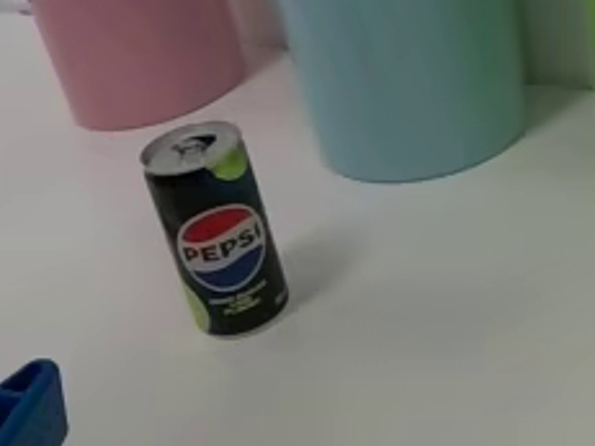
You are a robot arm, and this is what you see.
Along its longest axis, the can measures 0.112 m.
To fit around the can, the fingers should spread 0.048 m.
